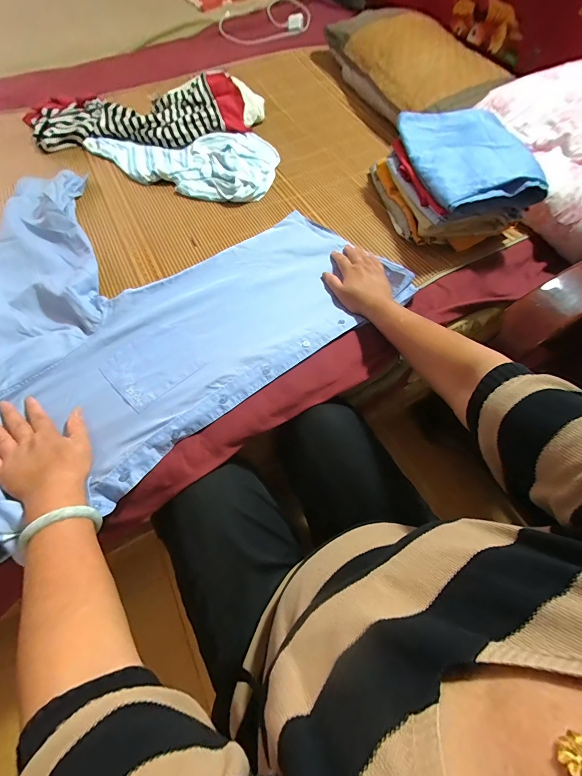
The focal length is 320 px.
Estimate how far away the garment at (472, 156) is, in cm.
61.2
